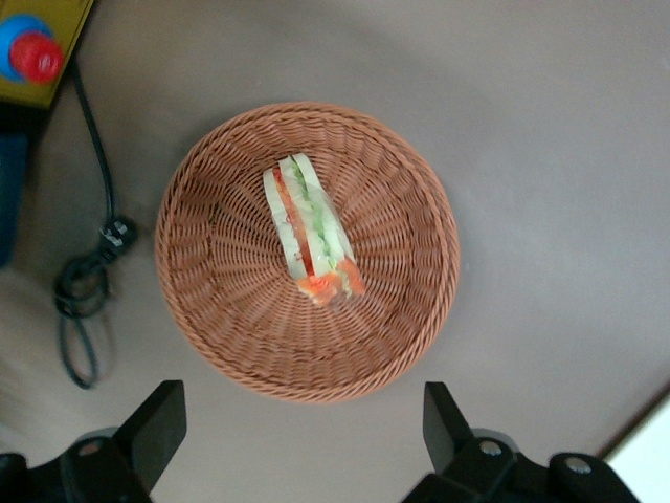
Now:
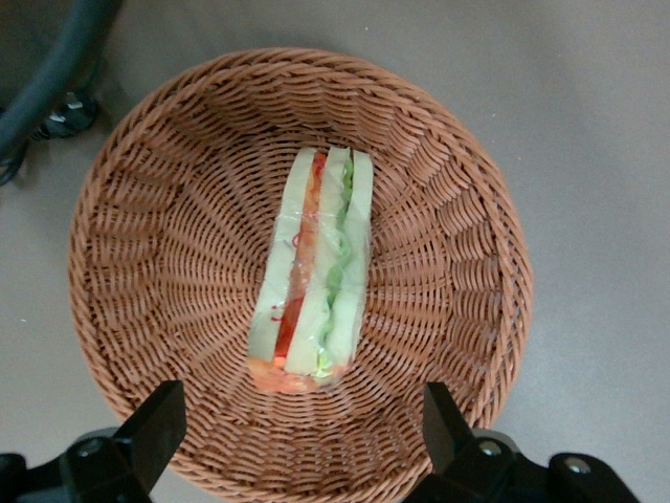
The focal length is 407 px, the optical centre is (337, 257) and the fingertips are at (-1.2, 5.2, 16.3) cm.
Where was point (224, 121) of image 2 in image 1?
[211, 184]
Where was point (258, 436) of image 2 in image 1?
[304, 359]
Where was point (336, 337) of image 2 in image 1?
[333, 249]
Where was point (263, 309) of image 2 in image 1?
[290, 257]
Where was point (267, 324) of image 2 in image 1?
[296, 263]
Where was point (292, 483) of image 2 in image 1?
[334, 381]
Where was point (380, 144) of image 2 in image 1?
[305, 142]
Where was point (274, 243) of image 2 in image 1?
[277, 226]
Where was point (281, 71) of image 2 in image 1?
[227, 138]
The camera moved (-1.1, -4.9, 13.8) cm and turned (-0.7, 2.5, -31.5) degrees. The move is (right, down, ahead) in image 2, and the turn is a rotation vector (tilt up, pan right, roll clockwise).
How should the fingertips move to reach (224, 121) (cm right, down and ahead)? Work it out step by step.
In image 1: (211, 184)
Lens distortion: small
With the camera's turn undone = (211, 184) rotated by (0.7, -2.5, 31.5) degrees = (251, 117)
Disparity in x = 251 − 224 = 27 px
Pixels from centre = 251 − 337 = -86 px
Depth = (focal length × move right − pixels from centre × move ahead) / disparity = (407 × (-1.1) − (-86) × 13.8) / 27 = (-447.7 − (-1186.8)) / 27 = 739.1 / 27 = 27.4 cm
Right of the camera = (x − centre x) × depth / focal length = (224 − 337) × 27.4 / 407 = -7.6 cm
Down from the camera = (y − centre y) × depth / focal length = (121 − 257) × 27.4 / 407 = -9.2 cm
Offset = (right, down, depth) − fingertips = (-7.6, -9.2, 27.4) − (-1.2, 5.2, 16.3) = (-6.4, -14.4, 11.1) cm
If I closed now, would that point be between the fingertips? no
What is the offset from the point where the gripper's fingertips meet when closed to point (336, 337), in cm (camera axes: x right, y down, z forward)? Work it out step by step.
In image 1: (333, 249)
Lens distortion: small
With the camera's turn undone = (333, 249) rotated by (0.7, -2.5, 31.5) degrees = (322, 239)
Disparity in y = 239 − 337 = -98 px
Pixels from centre = 239 − 257 = -18 px
Depth = (focal length × move down − pixels from centre × move ahead) / disparity = (407 × (-4.9) − (-18) × 13.8) / (-98) = (-1994.3 − (-248.4)) / (-98) = -1745.9 / (-98) = 17.8 cm
Right of the camera = (x − centre x) × depth / focal length = (336 − 337) × 17.8 / 407 = 0.0 cm
Down from the camera = (y − centre y) × depth / focal length = (337 − 257) × 17.8 / 407 = 3.5 cm
Offset = (right, down, depth) − fingertips = (0.0, 3.5, 17.8) − (-1.2, 5.2, 16.3) = (1.2, -1.7, 1.5) cm
If I closed now, would that point be between the fingertips? no
